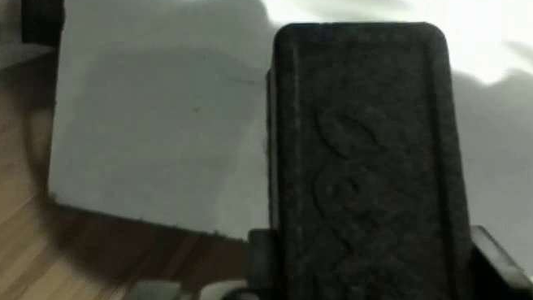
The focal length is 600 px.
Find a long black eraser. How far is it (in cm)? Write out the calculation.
Pixel: (368, 155)
Endpoints: (270, 218), (465, 199)
Size in pixels = √((465 - 270)² + (218 - 199)²) = 196 px
True size ≈ 5.1 cm
Depth = focal length × true size / size in pixels = 600 × 5.1 / 196 = 15.6 cm
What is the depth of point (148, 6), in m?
0.270
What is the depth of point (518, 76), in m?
0.240
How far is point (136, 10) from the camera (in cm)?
27.1
